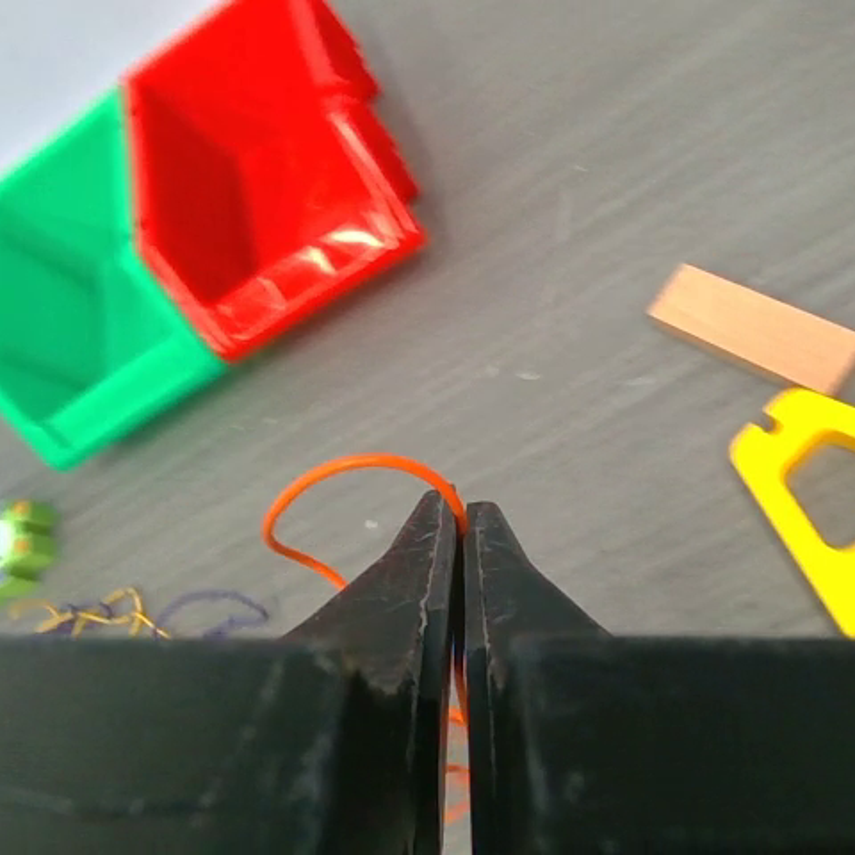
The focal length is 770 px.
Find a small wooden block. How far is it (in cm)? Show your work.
Position in the image: (718, 312)
Edges: (661, 292), (850, 368)
Span in the image = √((850 - 661)² + (368 - 292)²) = 204 px
Actual span ≈ 7.5 cm
Distance from the camera = focal length · actual span / span in the image = 770 · 7.5 / 204 = 28.3 cm
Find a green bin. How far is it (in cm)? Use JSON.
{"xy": [89, 355], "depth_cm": 46.2}
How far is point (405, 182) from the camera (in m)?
0.378
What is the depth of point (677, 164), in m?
0.335
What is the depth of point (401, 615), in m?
0.088
